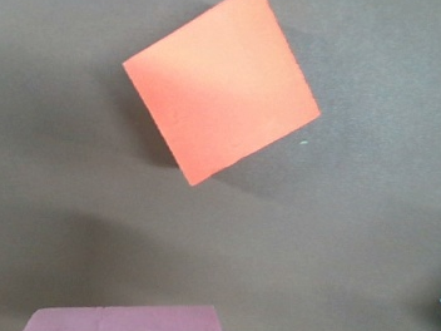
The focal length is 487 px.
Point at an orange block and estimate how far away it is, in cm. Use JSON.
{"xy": [222, 81], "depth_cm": 19.6}
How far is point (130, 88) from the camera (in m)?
0.255
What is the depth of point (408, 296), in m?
0.271
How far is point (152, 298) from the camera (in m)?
0.284
